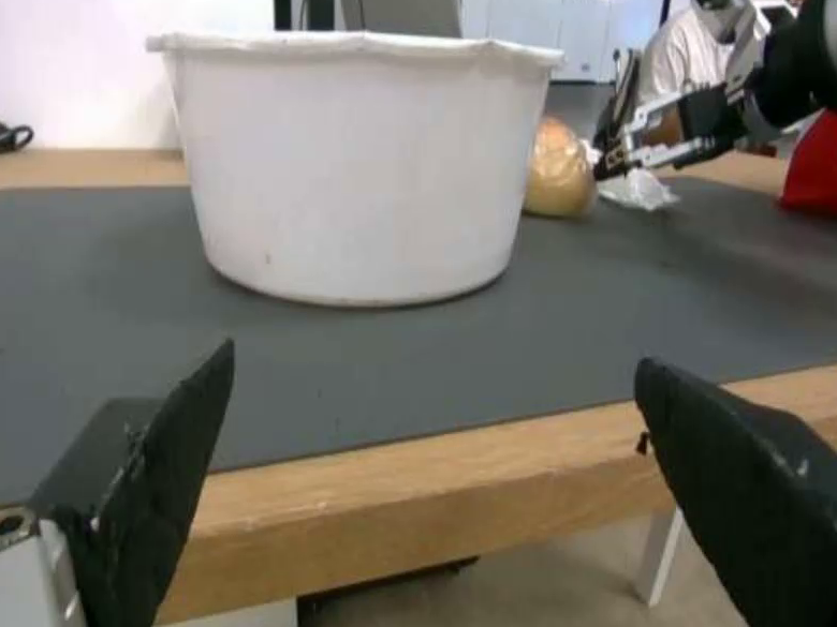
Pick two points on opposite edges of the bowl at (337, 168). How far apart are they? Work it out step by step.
Real size ≈ 18.0 cm
Endpoints: (187, 168), (527, 168)
Size in pixels = 527 − 187 = 340 px
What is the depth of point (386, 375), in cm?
22.5
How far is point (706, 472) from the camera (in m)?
0.10
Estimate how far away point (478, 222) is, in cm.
27.5
